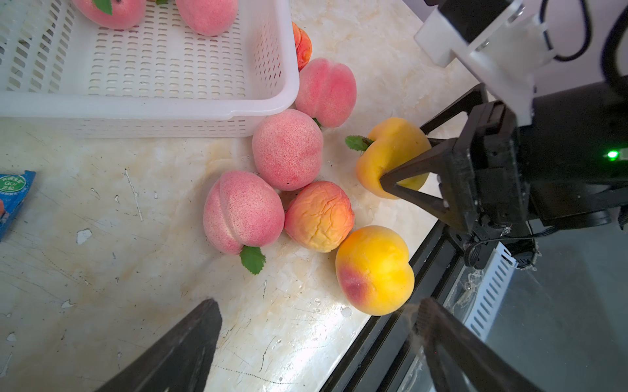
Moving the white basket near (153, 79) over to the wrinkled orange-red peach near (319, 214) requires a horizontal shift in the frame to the right.
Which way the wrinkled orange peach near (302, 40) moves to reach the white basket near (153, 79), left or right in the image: left.
